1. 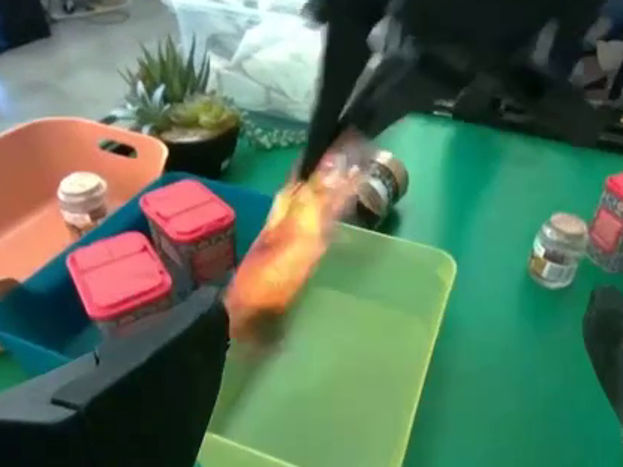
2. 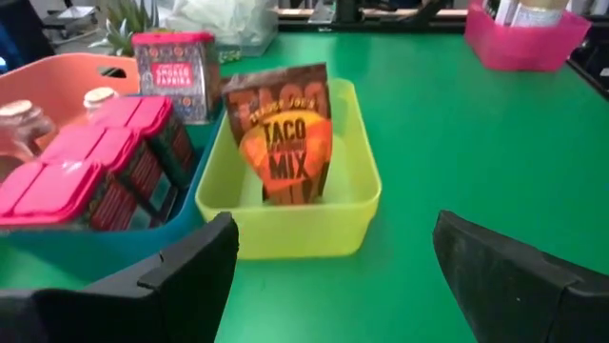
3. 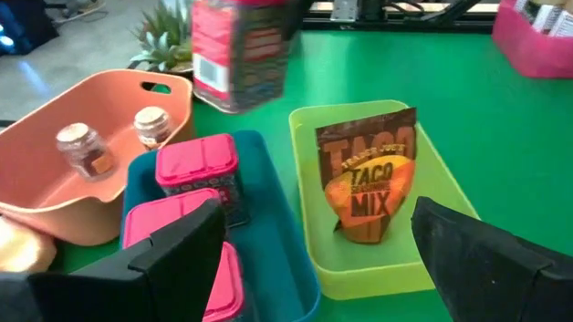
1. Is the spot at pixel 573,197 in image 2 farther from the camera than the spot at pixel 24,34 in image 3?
no
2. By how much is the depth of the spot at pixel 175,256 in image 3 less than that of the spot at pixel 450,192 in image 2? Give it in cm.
22.9 cm
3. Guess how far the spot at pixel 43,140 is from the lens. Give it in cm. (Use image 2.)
34.2 cm
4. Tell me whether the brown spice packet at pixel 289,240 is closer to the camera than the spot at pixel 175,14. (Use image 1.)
yes
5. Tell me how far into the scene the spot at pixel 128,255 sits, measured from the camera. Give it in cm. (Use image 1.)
31.4 cm
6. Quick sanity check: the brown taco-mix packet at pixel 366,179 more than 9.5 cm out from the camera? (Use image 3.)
yes
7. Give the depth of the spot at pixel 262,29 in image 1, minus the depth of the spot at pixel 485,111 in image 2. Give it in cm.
15.4 cm
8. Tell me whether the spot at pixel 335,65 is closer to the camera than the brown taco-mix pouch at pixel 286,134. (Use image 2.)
no
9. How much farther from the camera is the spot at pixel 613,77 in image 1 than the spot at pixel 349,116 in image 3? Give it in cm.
169.1 cm
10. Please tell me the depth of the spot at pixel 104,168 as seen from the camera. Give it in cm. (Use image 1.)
47.6 cm
